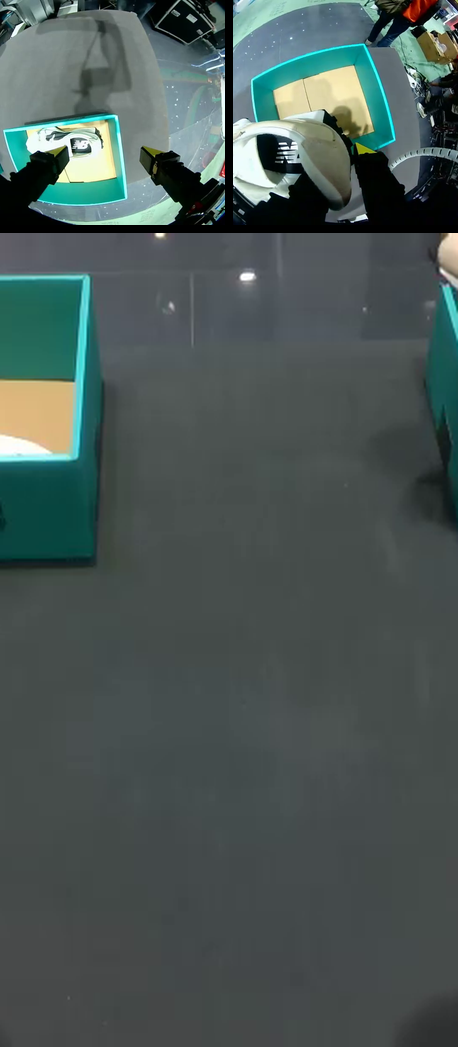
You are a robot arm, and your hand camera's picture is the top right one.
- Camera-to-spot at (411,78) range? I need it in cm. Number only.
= 128.9
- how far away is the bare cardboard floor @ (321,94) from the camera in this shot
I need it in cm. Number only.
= 35.5
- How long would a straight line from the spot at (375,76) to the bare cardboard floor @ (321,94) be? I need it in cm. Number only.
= 20.5
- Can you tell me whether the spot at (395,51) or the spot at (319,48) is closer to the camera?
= spot at (395,51)
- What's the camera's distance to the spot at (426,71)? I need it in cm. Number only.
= 138.5
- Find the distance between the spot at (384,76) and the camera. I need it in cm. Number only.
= 40.2
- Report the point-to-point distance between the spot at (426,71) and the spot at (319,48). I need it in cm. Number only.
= 203.0
